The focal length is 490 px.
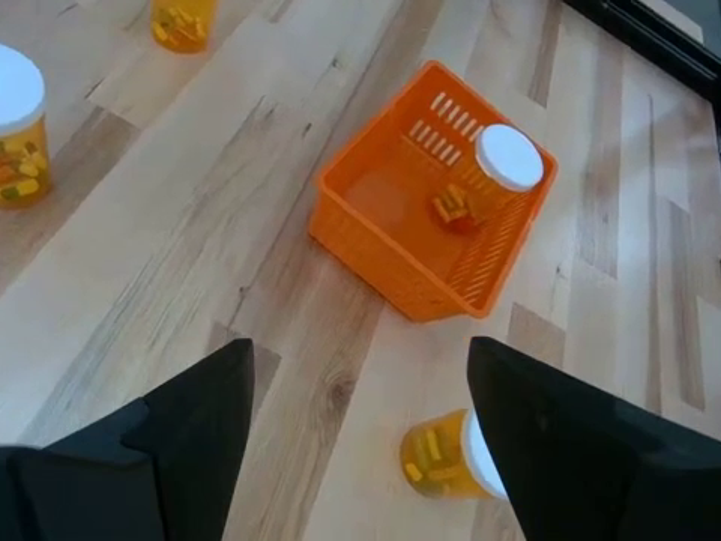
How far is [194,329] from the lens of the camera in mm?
243

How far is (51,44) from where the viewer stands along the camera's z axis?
0.28 meters

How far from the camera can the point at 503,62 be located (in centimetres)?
47.9

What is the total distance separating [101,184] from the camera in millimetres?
254

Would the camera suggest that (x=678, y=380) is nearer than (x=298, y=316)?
No

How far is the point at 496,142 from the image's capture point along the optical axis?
0.30m

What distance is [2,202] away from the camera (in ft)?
0.72

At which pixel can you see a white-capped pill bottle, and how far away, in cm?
(508, 160), 30.0 cm

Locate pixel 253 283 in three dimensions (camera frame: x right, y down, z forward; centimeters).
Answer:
(-6.0, 0.7, 26.8)

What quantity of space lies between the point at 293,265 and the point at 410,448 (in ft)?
0.39

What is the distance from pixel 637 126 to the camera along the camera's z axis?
53.5 centimetres

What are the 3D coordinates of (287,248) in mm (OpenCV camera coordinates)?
(-44, -13, 287)

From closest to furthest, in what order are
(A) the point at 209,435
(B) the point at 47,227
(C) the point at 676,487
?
(C) the point at 676,487, (A) the point at 209,435, (B) the point at 47,227

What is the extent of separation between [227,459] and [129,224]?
203mm

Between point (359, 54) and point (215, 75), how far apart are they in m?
0.13

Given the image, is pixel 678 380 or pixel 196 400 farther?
pixel 678 380

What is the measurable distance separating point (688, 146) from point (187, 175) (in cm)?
55.2

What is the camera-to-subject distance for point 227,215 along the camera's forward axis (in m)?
0.28
